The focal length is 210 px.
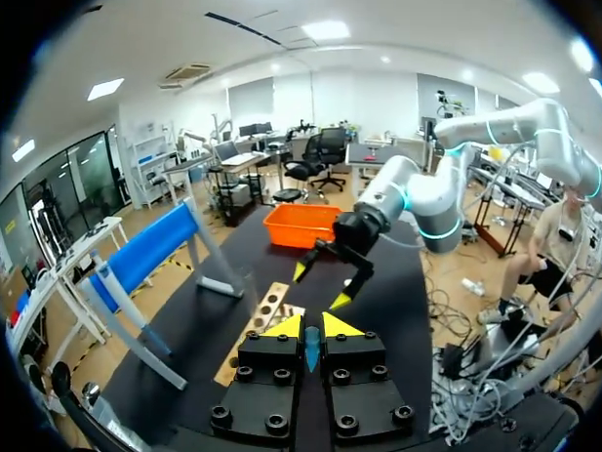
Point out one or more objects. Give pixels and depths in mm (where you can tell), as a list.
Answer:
- orange bin (301, 225)
- blue stand (150, 252): 303 mm
- wooden rack (271, 307): 371 mm

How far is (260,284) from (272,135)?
535.2cm

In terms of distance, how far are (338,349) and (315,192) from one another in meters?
3.00

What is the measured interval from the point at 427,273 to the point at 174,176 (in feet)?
16.33

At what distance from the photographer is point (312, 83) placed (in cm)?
436.8

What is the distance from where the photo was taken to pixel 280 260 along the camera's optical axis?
0.63 meters

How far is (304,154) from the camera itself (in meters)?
2.48

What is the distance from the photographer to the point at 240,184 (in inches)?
111.61

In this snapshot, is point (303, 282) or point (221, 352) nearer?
point (221, 352)

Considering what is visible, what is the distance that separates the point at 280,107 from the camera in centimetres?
502.1

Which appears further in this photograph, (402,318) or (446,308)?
(446,308)

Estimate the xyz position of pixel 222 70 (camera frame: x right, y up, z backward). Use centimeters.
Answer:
(-169.0, 331.4, -325.4)

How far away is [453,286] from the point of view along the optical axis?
1.30 meters

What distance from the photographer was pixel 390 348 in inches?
13.47

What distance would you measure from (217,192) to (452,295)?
10.351ft

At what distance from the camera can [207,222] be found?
2.64 meters

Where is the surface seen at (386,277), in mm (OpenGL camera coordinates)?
(235, -140, -521)

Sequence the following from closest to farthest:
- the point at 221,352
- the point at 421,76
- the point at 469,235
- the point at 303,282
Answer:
the point at 221,352 → the point at 303,282 → the point at 469,235 → the point at 421,76
